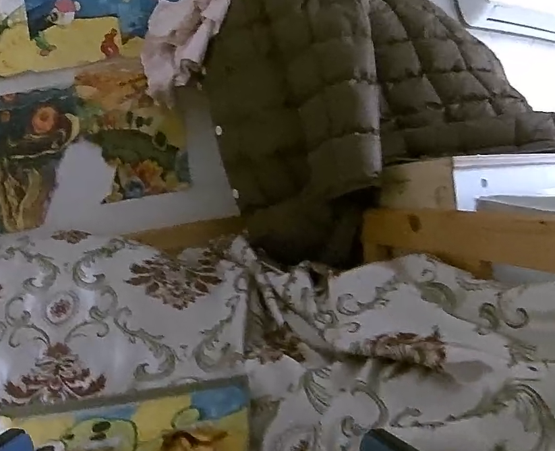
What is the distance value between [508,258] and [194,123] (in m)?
0.965

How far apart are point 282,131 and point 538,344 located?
63.9 cm

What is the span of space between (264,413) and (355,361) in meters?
0.130

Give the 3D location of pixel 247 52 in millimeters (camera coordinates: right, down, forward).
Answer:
(-48, -341, 950)

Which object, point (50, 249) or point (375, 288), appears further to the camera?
point (50, 249)

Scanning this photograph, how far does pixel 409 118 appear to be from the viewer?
85.7 cm

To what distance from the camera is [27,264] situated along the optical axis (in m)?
0.843

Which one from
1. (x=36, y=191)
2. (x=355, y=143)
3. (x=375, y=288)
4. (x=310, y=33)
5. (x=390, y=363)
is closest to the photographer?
(x=390, y=363)

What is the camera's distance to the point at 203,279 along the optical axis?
854mm

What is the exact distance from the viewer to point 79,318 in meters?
0.747

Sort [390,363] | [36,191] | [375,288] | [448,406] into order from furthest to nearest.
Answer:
[36,191]
[375,288]
[390,363]
[448,406]

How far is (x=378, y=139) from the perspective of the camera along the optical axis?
2.547 feet

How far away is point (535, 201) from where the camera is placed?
0.504 m

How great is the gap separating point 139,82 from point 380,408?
1.084 metres

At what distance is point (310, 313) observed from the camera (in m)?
0.673

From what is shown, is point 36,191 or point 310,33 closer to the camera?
point 310,33

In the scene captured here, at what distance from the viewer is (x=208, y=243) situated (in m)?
1.157

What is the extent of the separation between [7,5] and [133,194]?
65.5cm

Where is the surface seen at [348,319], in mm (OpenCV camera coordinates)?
(91, 117, 628)

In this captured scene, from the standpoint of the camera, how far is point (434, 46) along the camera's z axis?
914mm

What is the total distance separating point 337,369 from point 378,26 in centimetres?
68.1

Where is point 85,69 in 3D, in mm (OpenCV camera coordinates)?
(-482, -427, 1218)
